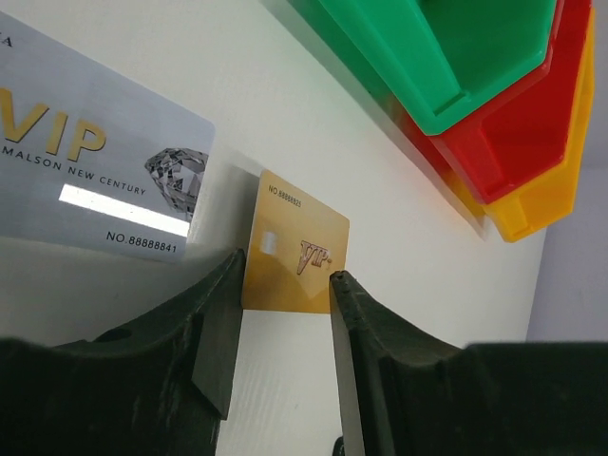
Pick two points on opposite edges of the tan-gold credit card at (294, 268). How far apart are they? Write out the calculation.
Real size ≈ 5.2 cm
Opposite edges: (289, 311), (305, 193)
Size in the image = √((305 - 289)² + (311 - 193)²) = 119 px
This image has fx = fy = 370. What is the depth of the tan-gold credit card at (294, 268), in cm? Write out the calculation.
Distance = focal length · real size / size in the image = 370 · 5.2 / 119 = 16.2 cm
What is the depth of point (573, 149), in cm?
38.3
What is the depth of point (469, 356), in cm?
3.3
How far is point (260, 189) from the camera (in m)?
0.15
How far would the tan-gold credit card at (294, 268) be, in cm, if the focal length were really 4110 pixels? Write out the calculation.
Distance = focal length · real size / size in the image = 4110 · 5.2 / 119 = 179.6 cm
